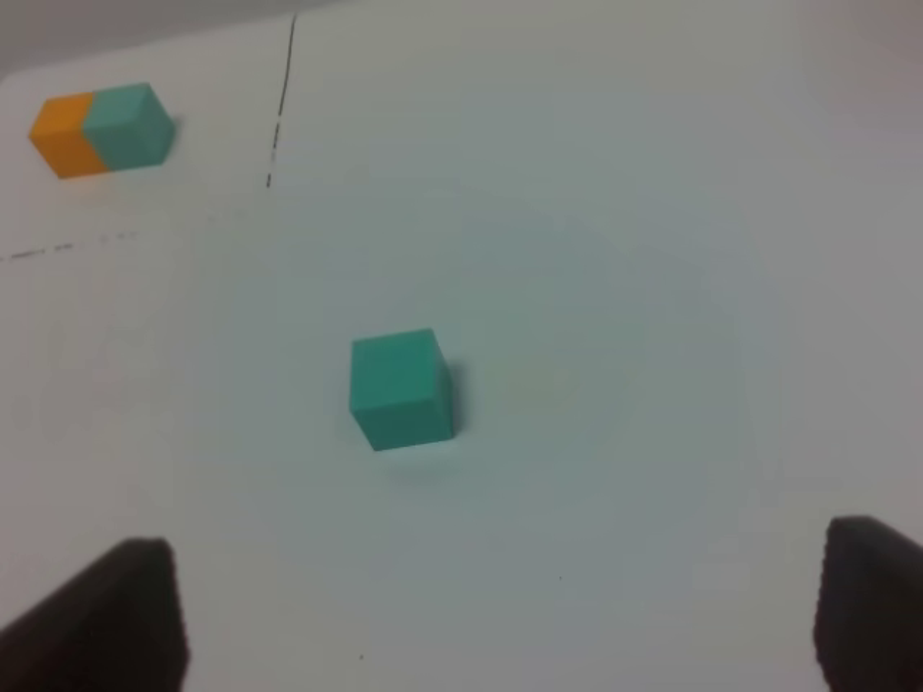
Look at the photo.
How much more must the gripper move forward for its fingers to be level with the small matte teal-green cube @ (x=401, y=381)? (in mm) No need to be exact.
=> 269 millimetres
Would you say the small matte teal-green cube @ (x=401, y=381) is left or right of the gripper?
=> left
